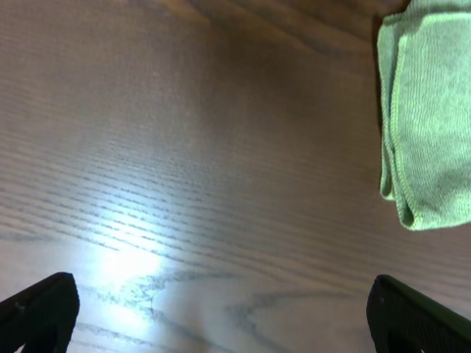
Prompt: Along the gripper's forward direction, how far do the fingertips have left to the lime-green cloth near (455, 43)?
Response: 174mm.

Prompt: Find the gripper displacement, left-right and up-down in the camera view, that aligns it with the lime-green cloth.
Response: 170mm right and 59mm up.

